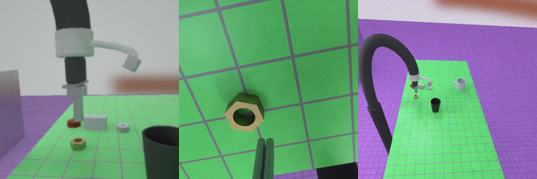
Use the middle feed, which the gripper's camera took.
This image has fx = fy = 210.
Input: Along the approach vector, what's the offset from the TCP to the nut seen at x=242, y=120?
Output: Looks like 6.4 cm.
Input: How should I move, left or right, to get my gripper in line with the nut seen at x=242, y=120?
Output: Confirmed: left.
